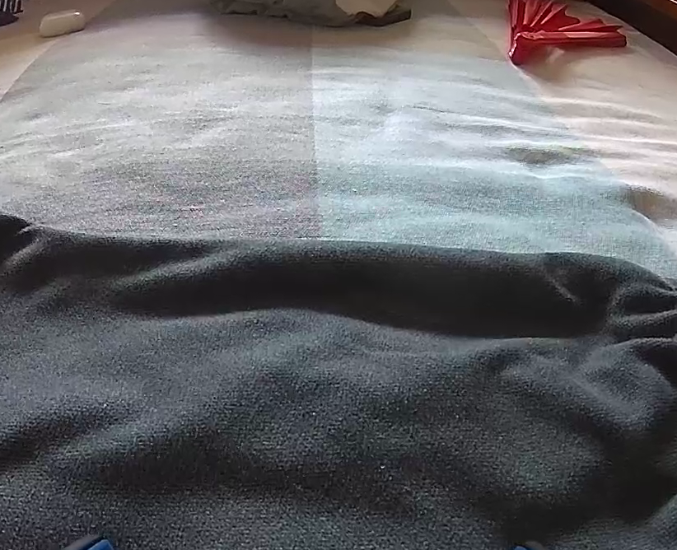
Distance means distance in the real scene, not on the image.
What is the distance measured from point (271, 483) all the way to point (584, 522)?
0.09 metres

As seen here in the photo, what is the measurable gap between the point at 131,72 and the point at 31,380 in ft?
1.08

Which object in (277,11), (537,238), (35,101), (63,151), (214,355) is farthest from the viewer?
(277,11)

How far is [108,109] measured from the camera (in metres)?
0.38

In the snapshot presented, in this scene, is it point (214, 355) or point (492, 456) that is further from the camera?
point (214, 355)

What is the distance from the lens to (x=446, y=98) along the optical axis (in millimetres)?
423

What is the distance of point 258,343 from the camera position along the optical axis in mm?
203

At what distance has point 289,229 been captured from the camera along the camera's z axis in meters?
0.27

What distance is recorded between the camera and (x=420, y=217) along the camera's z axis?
0.28 m

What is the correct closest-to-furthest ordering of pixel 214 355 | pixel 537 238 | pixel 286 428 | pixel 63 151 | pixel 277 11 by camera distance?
1. pixel 286 428
2. pixel 214 355
3. pixel 537 238
4. pixel 63 151
5. pixel 277 11

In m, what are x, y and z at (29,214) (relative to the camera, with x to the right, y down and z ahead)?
(-0.149, -0.035, 0.275)

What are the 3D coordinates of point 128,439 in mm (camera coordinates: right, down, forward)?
(-62, 47, 170)

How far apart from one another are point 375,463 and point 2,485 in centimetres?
11.0

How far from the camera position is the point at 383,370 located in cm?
19.0

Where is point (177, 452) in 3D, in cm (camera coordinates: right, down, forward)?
(-4.7, 5.0, 16.8)

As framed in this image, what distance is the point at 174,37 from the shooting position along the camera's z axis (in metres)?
0.52

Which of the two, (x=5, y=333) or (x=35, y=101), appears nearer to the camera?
(x=5, y=333)

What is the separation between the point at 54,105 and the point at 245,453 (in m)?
0.34

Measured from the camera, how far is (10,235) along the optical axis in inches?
9.15

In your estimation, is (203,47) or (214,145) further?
(203,47)

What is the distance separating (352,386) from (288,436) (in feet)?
0.09

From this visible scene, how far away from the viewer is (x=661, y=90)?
53.8cm

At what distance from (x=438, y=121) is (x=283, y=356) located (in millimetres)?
236
